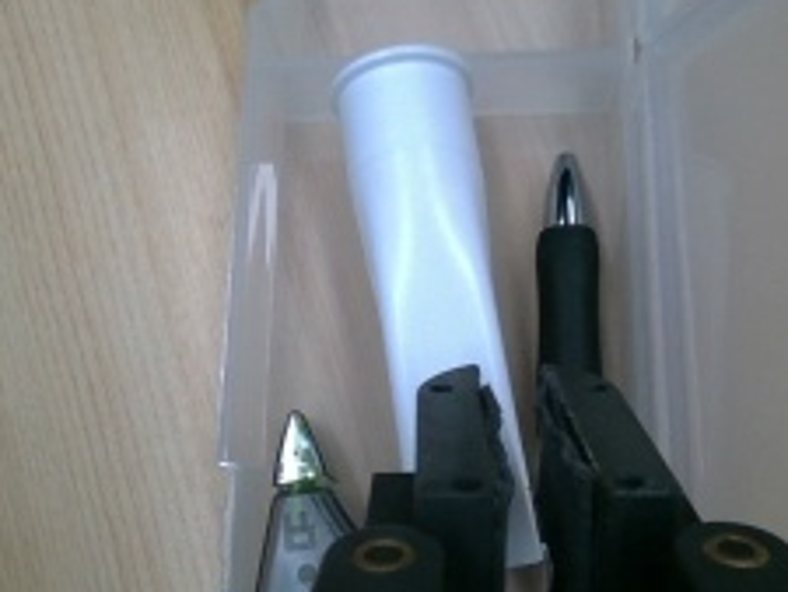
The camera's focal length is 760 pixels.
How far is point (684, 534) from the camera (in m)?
0.07
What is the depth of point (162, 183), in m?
0.16
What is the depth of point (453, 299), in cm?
11.6
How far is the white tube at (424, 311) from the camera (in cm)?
11.8
